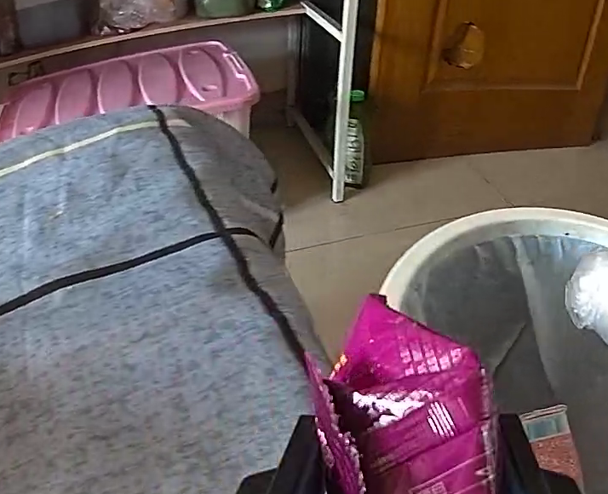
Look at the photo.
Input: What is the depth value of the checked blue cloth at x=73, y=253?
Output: 0.285 metres
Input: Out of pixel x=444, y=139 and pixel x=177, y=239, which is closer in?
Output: Pixel x=177, y=239
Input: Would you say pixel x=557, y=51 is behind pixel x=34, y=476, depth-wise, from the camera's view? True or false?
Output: True
